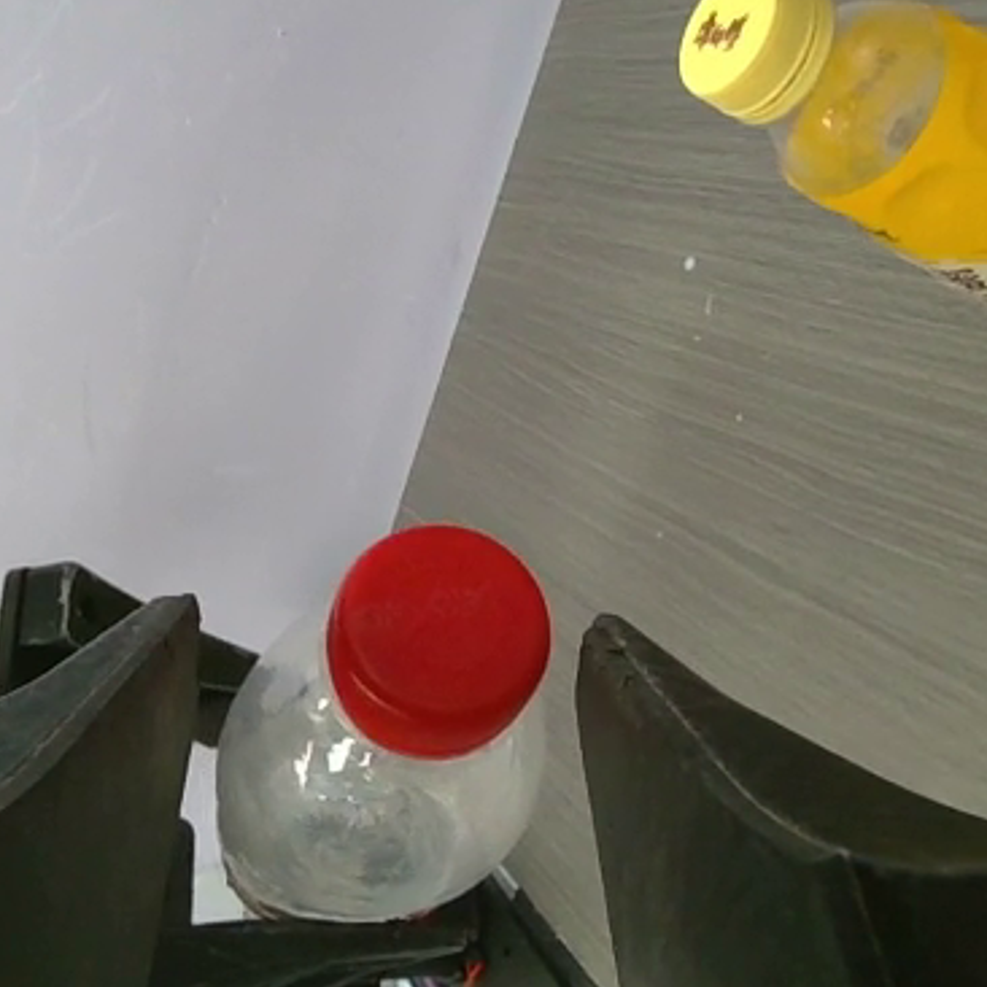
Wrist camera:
To put the yellow cap at (756, 44) at the red cap at (438, 624), which way in the frame must it move? Answer with up or down.
Down
From the camera's view, to reach the yellow cap at (756, 44), which way must the red cap at (438, 624) travel horizontally?
Right
Compared with the red cap at (438, 624), is the yellow cap at (756, 44) closer to the camera or farther from it?
Farther
Would you say the red cap at (438, 624) is narrower than 50mm? (Y/N)
Y
